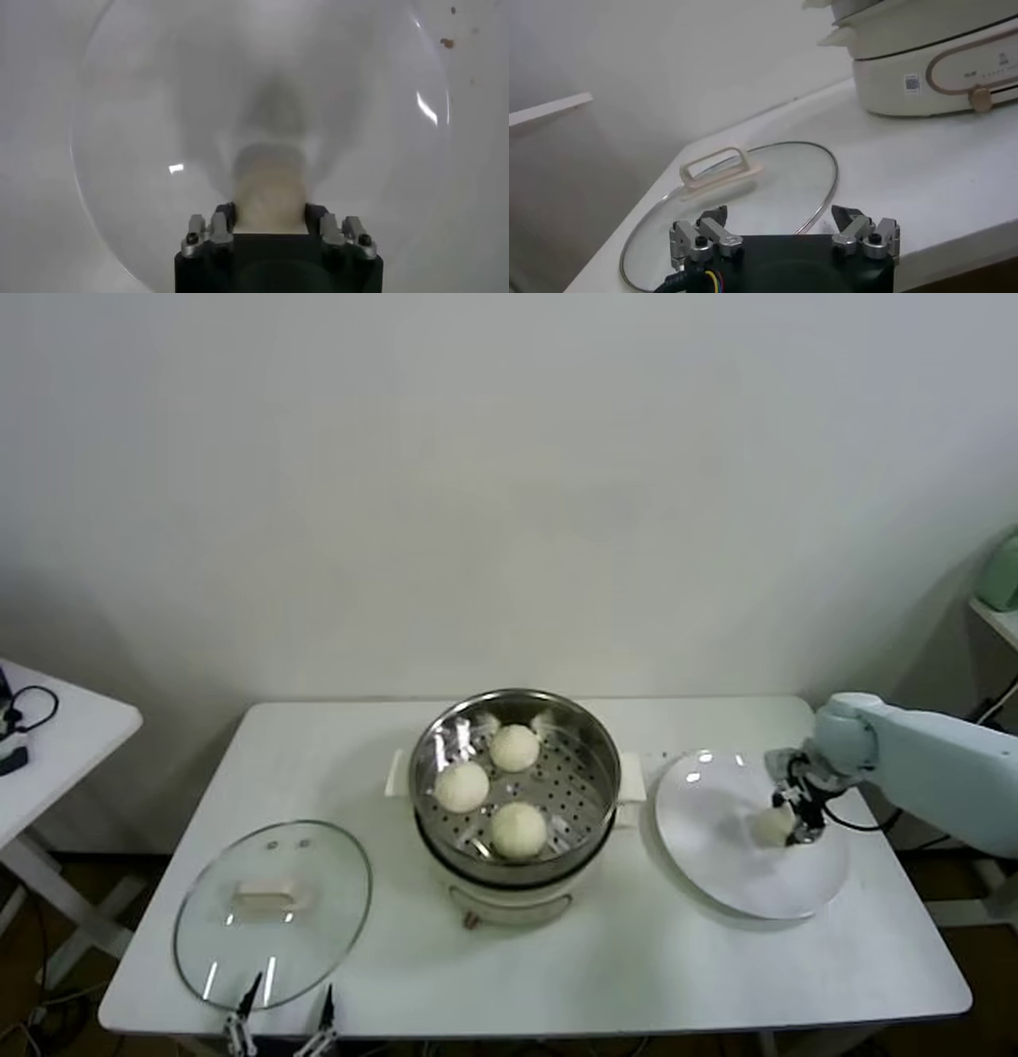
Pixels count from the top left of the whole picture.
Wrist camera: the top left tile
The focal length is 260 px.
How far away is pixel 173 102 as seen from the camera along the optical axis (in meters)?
0.21

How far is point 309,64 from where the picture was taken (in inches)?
8.79

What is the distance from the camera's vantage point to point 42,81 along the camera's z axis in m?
0.20

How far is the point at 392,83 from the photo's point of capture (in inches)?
9.21

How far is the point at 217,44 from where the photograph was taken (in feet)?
0.69

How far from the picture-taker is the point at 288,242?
0.510 feet

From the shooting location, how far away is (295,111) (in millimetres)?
229

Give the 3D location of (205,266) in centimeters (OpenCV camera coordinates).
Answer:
(-2.7, 6.0, 13.5)

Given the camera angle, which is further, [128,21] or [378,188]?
[378,188]

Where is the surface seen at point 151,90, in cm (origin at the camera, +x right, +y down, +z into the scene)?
(-8.3, -4.6, 20.6)

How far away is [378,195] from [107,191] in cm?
24.1

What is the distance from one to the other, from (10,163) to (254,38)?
21.8cm

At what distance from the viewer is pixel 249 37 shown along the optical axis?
212 mm

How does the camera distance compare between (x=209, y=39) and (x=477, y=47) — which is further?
(x=477, y=47)

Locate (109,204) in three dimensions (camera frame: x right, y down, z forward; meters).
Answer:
(-0.121, 0.045, 0.215)

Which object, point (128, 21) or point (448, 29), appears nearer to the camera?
point (128, 21)

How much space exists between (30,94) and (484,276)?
465mm

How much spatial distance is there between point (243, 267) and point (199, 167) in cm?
10.9

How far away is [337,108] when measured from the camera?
23.3cm

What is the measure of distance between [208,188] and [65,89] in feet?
0.45

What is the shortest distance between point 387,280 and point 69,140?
32.3 centimetres
